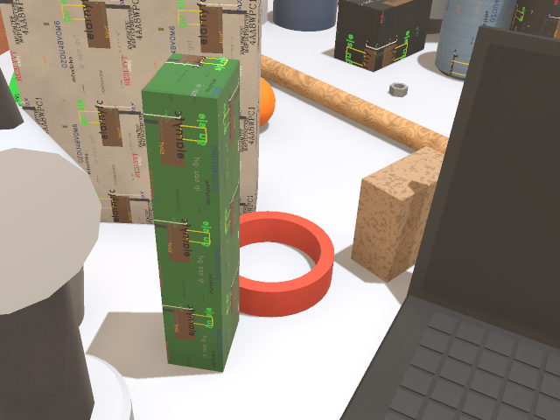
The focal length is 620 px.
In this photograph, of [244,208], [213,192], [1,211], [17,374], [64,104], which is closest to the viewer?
[1,211]

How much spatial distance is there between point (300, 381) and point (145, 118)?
7.68 inches

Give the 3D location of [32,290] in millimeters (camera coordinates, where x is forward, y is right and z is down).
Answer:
(237, -95, 31)

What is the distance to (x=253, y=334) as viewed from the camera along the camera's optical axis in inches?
16.58

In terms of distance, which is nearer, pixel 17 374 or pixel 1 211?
pixel 1 211

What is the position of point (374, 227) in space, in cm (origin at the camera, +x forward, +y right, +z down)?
(45.6, 7.0, 1.3)

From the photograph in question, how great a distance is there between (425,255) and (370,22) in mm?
441

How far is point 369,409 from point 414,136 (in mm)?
337

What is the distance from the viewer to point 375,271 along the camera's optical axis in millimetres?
473

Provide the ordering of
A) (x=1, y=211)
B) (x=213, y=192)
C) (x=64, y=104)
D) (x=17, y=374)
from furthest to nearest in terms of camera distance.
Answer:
(x=64, y=104), (x=213, y=192), (x=17, y=374), (x=1, y=211)

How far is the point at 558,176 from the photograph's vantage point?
375 millimetres

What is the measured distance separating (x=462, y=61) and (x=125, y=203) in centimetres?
48.4

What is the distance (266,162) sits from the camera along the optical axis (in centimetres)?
60.9

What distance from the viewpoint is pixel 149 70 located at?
0.439 m

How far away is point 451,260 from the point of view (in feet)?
1.380

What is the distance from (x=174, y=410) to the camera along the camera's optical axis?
36.9 cm

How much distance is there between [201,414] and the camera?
36.7 cm

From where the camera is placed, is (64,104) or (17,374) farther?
(64,104)

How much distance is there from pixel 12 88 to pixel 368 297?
0.429 metres

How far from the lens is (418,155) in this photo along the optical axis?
477mm

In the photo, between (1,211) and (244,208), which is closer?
(1,211)

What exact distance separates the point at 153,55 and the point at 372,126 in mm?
296

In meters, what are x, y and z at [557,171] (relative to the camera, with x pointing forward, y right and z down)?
(0.375, 0.169, -0.024)
